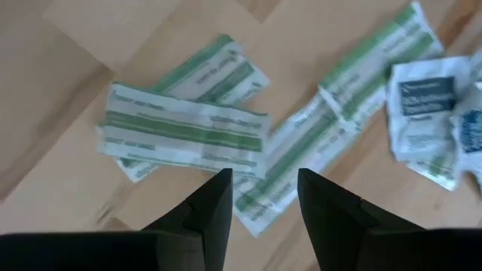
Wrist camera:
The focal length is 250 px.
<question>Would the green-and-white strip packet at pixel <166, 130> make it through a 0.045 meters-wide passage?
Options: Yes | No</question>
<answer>Yes</answer>
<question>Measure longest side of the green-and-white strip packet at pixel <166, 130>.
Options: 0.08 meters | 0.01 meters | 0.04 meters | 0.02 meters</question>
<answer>0.08 meters</answer>
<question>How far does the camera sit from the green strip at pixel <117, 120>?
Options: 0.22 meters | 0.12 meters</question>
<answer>0.12 meters</answer>
